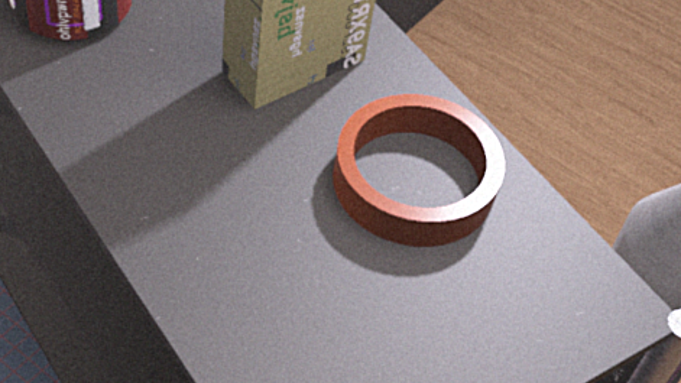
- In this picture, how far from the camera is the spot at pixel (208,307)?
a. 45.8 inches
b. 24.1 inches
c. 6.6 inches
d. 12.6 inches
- b. 24.1 inches
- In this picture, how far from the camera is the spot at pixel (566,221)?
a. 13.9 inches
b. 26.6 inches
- b. 26.6 inches
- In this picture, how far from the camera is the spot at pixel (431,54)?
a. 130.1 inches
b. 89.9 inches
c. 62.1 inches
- b. 89.9 inches
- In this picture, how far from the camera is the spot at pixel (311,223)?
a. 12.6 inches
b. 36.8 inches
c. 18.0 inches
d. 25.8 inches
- d. 25.8 inches
